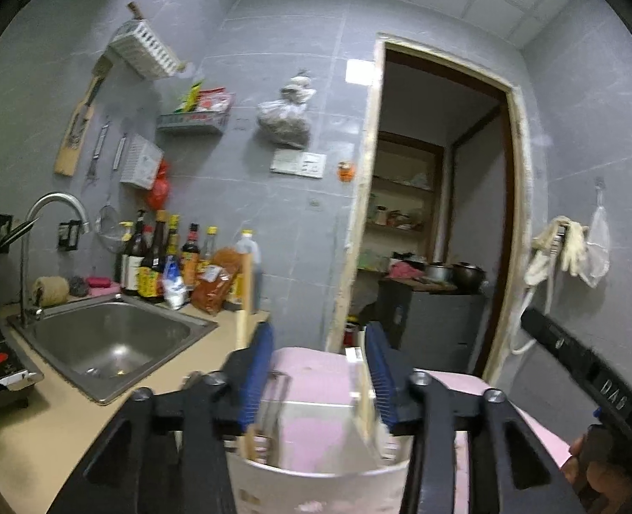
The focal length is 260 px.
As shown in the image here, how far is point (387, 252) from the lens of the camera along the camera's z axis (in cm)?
216.8

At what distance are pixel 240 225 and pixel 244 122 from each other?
0.390m

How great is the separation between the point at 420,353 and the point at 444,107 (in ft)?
6.037

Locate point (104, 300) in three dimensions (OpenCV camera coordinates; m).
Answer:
(-0.585, 0.117, 0.537)

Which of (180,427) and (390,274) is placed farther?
(390,274)

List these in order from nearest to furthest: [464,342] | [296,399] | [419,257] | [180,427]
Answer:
1. [180,427]
2. [296,399]
3. [464,342]
4. [419,257]

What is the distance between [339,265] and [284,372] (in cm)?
47.8

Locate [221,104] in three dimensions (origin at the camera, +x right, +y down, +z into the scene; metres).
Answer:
(-0.335, -0.543, 0.767)

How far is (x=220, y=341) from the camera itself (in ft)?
1.708

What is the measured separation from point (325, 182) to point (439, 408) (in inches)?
32.65

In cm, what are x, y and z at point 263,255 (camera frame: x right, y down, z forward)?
(-17.4, -0.5, 84.5)

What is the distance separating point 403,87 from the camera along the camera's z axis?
1594 mm

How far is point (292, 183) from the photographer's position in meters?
0.840

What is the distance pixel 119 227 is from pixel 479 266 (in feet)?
5.849

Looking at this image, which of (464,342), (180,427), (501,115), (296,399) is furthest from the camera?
(464,342)

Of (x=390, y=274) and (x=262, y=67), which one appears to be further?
(x=390, y=274)

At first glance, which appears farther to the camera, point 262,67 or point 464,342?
point 464,342

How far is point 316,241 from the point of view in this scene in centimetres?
84.5

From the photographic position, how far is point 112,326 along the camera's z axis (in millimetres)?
536

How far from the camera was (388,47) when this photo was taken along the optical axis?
86.4 centimetres

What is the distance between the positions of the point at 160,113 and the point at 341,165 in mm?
709

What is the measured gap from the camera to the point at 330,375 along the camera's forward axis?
1.459ft

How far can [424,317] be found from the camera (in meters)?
1.196
